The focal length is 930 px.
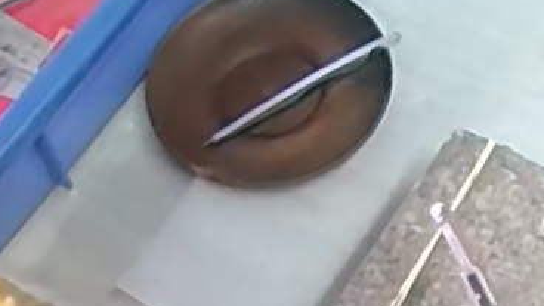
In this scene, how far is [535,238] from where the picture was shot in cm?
35.0

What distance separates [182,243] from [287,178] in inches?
2.23

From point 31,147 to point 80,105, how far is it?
3.3 centimetres

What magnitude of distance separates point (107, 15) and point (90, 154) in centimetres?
7.9

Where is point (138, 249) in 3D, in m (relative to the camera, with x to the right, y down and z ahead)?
(-0.060, 0.043, 0.417)

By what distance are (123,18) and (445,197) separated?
160mm

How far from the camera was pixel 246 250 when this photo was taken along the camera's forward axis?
0.413 m

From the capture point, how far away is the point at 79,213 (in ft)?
1.418

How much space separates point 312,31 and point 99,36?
115 millimetres

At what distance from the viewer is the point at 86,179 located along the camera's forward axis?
0.442 m

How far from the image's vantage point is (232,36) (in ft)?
1.493

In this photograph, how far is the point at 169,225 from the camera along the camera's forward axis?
421mm

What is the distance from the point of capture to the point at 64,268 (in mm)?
421

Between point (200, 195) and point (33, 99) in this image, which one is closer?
point (33, 99)

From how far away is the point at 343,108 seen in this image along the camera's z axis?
443mm

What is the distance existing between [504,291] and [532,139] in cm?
11.3

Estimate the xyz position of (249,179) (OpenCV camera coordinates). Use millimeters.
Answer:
(-11, 12, 429)

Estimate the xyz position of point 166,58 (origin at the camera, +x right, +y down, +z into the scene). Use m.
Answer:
(-0.052, -0.046, 0.455)

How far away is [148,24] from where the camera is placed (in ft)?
1.457

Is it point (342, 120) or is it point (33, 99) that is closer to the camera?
point (33, 99)
